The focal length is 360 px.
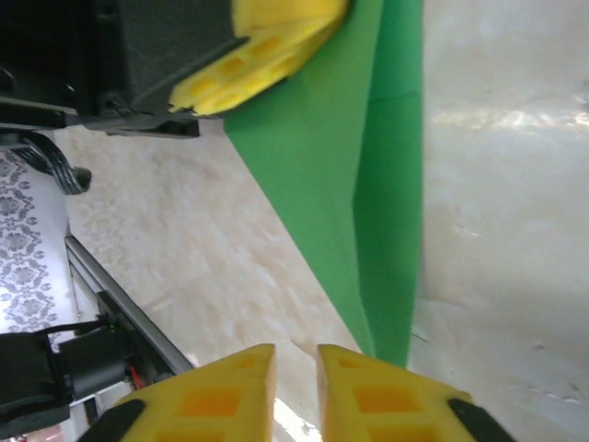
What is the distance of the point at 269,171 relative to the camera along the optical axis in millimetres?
163

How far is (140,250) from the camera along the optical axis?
0.326 metres

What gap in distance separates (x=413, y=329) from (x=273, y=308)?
0.080 meters

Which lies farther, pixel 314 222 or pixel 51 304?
pixel 51 304

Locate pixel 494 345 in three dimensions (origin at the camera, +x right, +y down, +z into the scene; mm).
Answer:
(58, 35, 103)

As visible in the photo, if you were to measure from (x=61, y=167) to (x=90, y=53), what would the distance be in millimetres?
61

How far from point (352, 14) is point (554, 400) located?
12.2 centimetres

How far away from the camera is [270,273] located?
7.10 inches

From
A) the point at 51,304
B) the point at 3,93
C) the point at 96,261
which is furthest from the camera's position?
the point at 51,304

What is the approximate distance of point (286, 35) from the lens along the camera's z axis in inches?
3.94

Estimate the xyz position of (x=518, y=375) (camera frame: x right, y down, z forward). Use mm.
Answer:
(62, 42, 100)

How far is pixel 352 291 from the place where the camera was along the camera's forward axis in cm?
13.9

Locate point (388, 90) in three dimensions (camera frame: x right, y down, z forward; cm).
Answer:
(2.9, -4.1, 11.1)

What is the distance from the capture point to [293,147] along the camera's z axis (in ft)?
0.486

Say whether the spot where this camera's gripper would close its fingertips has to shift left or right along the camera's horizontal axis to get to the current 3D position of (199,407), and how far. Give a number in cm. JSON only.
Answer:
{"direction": "left", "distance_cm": 1.9}

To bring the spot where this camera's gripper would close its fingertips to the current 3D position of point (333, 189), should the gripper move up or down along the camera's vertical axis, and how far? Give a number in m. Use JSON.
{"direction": "up", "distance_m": 0.049}

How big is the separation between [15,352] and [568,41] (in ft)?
1.412

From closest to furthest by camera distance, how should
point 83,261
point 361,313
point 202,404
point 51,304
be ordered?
point 202,404 → point 361,313 → point 83,261 → point 51,304

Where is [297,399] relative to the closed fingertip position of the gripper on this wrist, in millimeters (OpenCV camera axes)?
(1, 54, 91)

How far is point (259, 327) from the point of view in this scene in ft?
0.650

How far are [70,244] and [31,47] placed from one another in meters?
0.583

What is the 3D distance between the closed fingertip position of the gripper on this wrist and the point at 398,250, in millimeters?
50

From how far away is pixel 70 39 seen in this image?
103 mm

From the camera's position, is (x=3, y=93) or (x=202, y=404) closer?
(x=202, y=404)

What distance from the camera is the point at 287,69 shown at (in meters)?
0.130

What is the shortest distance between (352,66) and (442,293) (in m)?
0.077

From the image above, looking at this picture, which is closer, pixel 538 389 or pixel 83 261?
pixel 538 389
